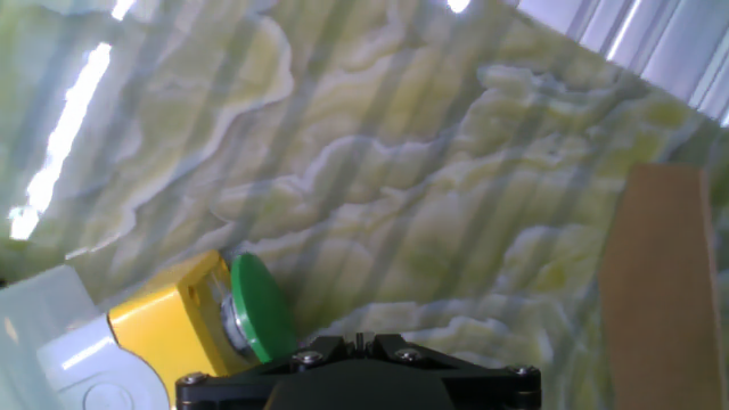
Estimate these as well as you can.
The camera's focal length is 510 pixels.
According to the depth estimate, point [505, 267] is 295 millimetres from the camera.
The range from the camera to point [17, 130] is 270 millimetres.
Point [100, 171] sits 275 millimetres from the camera.
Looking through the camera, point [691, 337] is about 223 millimetres away.
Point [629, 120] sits 287 millimetres from the camera.
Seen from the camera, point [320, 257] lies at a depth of 288 millimetres.
